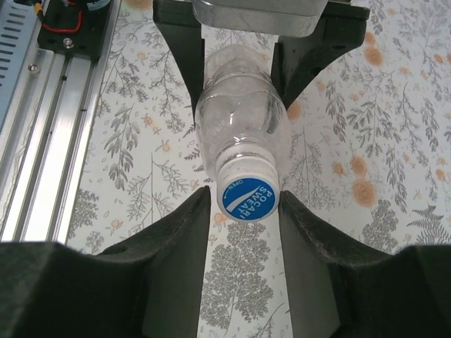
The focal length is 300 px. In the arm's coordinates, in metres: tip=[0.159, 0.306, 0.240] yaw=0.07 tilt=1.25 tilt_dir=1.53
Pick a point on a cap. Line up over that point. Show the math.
Cap: at (246, 196)
Spot straight below the gripper: (244, 197)
Error right in the image ≈ -0.002 m
Error up in the image ≈ -0.002 m
Image right, in the arm's axes = (cos(yaw), sin(yaw)) = (cos(0.07), sin(0.07)) = (0.998, 0.070)
Image up, in the arm's axes = (-sin(yaw), cos(yaw)) = (-0.070, 0.998)
Move = error right × image right + error up × image up = -0.002 × (0.998, 0.070) + (-0.002) × (-0.070, 0.998) = (-0.002, -0.002) m
Goal = tip + move = (0.159, 0.306) + (-0.002, -0.002) = (0.157, 0.304) m
Distance to move = √((-0.002)² + (-0.002)²) = 0.003 m
Lined up before moving (within 0.02 m)? 0.003 < 0.02, so yes
